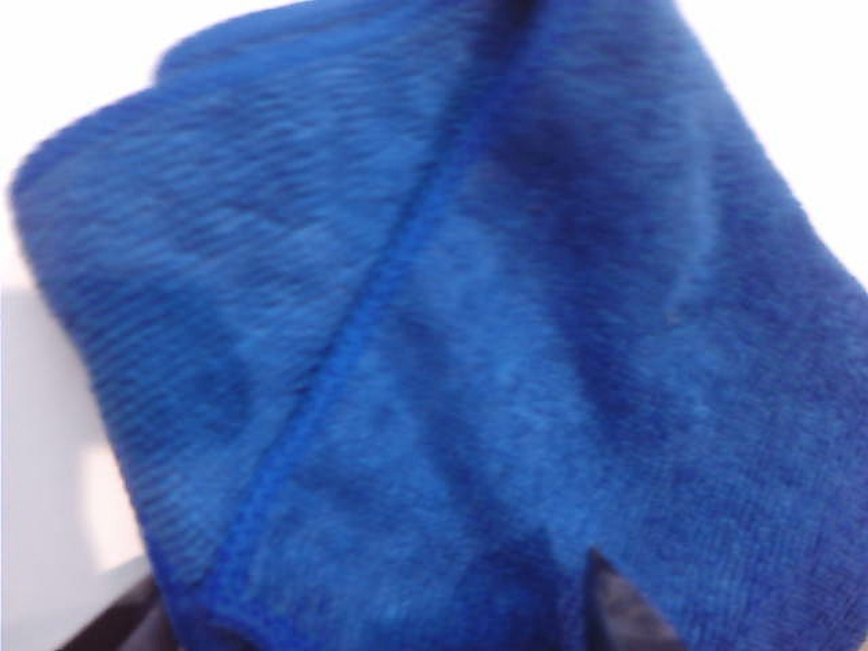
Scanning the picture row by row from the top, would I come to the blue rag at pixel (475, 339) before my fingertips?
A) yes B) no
A) yes
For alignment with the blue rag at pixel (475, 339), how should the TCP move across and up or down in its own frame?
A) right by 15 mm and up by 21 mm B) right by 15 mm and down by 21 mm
A) right by 15 mm and up by 21 mm
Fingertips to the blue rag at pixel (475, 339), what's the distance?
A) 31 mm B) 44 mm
B) 44 mm
